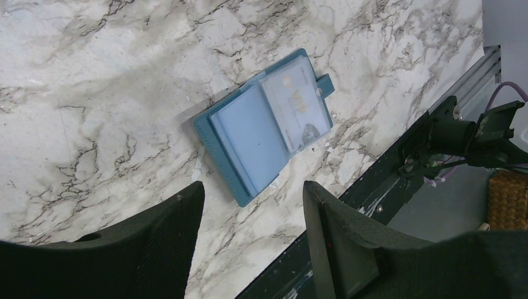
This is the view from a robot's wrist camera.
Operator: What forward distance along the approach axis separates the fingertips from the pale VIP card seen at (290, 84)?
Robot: 15.7cm.
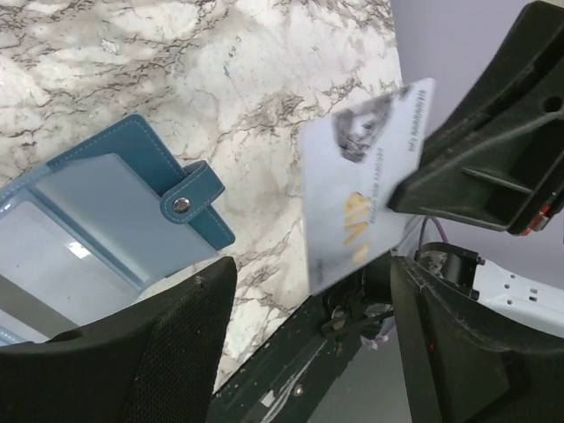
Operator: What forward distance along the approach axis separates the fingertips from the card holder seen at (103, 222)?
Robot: 6.7cm.
